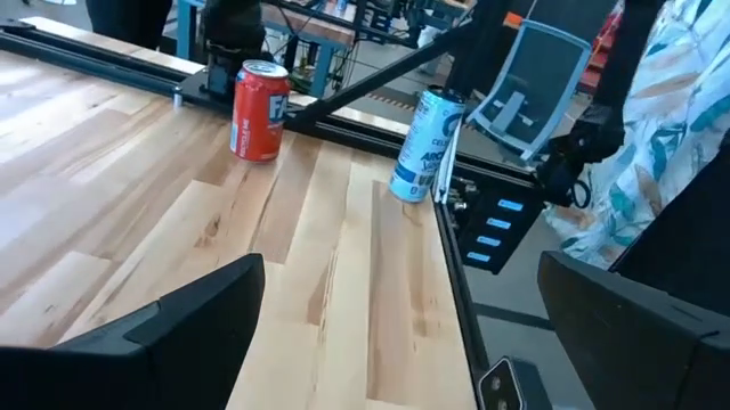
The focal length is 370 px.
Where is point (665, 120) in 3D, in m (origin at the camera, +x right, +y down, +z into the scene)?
(1.513, -0.447, 1.853)

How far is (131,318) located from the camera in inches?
2.67

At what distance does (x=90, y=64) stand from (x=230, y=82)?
0.221 meters

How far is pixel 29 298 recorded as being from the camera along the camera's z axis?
26.9 centimetres

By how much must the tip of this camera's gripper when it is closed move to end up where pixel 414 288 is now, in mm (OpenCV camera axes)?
(41, 68, 290)

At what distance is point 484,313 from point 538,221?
1.229 m

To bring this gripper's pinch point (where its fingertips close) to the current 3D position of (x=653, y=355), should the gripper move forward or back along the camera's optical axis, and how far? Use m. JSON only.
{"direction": "back", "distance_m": 0.041}

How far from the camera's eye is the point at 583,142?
62.7cm

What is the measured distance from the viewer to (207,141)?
1.699ft

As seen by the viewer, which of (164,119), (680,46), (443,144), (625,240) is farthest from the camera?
(625,240)

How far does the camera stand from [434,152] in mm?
494

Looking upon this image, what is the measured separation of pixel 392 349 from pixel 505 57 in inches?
98.02

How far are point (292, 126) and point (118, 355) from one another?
1.951 ft

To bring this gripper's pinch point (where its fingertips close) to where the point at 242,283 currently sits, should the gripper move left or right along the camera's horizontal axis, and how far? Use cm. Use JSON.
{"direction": "left", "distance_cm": 4.1}

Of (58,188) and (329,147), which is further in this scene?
(329,147)

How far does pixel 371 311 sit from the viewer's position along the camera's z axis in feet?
1.164

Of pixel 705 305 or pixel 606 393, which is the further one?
pixel 705 305

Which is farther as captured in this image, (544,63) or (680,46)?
(544,63)

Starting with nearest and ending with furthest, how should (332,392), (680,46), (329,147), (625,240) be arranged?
(332,392), (329,147), (680,46), (625,240)

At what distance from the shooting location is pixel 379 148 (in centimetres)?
64.5

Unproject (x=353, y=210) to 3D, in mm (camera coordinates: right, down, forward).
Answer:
(-19, 3, 486)

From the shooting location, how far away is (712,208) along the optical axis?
177.5 centimetres

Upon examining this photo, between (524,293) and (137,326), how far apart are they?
2073 millimetres

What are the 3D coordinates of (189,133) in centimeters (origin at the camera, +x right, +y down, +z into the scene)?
(-25.2, -10.5, 52.2)

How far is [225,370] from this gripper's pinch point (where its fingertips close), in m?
0.053

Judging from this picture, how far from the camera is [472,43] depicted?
1.768ft

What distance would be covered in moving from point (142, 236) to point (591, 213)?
2459 mm
